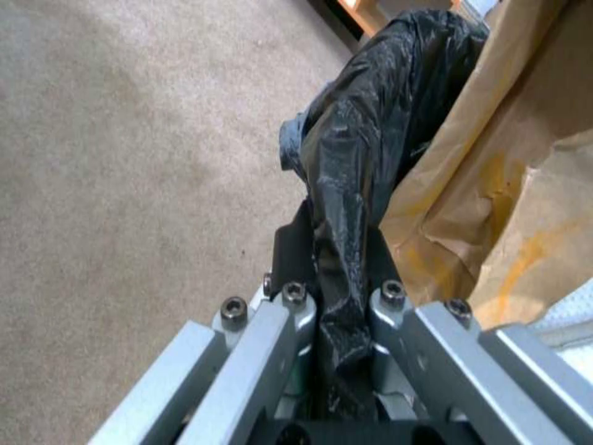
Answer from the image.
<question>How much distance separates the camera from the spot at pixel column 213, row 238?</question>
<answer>58.0 centimeters.</answer>
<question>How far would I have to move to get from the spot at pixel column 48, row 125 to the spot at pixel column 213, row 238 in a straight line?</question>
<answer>30.8 centimeters.</answer>
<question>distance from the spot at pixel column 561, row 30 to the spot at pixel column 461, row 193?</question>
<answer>6.6 centimeters.</answer>
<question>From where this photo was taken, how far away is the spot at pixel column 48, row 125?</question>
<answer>50.9 centimeters.</answer>
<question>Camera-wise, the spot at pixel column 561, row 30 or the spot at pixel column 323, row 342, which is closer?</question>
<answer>The spot at pixel column 323, row 342.</answer>
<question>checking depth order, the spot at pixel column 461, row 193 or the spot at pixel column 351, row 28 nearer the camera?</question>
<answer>The spot at pixel column 461, row 193.</answer>
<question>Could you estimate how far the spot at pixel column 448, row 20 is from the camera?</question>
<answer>12.6 centimeters.</answer>
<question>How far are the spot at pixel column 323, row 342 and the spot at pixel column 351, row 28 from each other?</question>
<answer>163.0 centimeters.</answer>
